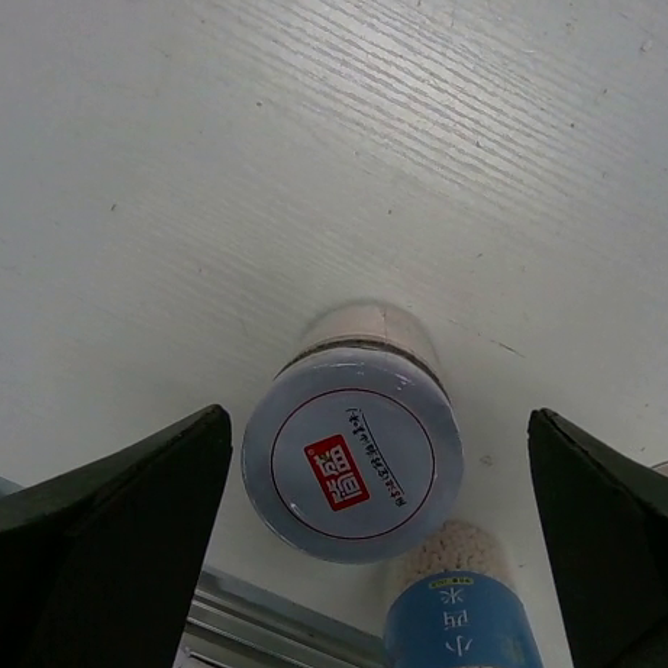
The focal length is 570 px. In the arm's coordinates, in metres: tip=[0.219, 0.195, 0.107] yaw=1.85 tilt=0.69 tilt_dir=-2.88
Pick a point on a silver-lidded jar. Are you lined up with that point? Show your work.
Silver-lidded jar: pixel (352, 464)
Going straight down, the gripper lands at: (379, 419)
Error right in the image ≈ -0.007 m
Error up in the image ≈ -0.013 m
Image right, in the arm's axes = (cos(yaw), sin(yaw)) = (cos(1.85), sin(1.85)) = (-0.276, 0.961)
Image up, in the arm's axes = (-sin(yaw), cos(yaw)) = (-0.961, -0.276)
Move = error right · image right + error up · image up = -0.007 · (-0.276, 0.961) + (-0.013) · (-0.961, -0.276) = (0.014, -0.003) m
Goal = tip + move = (0.219, 0.195) + (0.014, -0.003) = (0.233, 0.192) m
Length of the move = √(0.014² + (-0.003)²) = 0.014 m
Lined up (within 0.02 m)? 0.014 < 0.02, so yes
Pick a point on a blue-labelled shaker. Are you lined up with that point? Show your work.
Blue-labelled shaker: pixel (452, 623)
Going straight down, the gripper lands at: (379, 419)
Error right in the image ≈ 0.025 m
Error up in the image ≈ -0.083 m
Image right, in the arm's axes = (cos(yaw), sin(yaw)) = (cos(1.85), sin(1.85)) = (-0.276, 0.961)
Image up, in the arm's axes = (-sin(yaw), cos(yaw)) = (-0.961, -0.276)
Move = error right · image right + error up · image up = 0.025 · (-0.276, 0.961) + (-0.083) · (-0.961, -0.276) = (0.073, 0.047) m
Goal = tip + move = (0.219, 0.195) + (0.073, 0.047) = (0.292, 0.242) m
Length of the move = √(0.073² + 0.047²) = 0.087 m
Lined up (within 0.02 m)? 0.087 ≥ 0.02, so no
